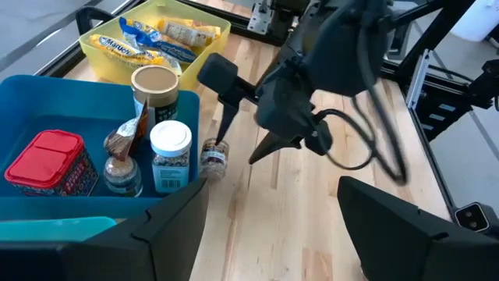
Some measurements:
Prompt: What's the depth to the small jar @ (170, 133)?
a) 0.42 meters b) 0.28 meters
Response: b)

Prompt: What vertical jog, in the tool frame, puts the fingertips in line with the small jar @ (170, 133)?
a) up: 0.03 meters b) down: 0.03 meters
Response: b)

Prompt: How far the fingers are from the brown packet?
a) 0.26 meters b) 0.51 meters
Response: a)

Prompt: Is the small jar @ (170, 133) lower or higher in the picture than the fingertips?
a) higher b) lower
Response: a)

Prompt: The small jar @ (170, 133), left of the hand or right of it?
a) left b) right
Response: a)

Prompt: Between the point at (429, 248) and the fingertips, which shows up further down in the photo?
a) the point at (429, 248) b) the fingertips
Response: a)

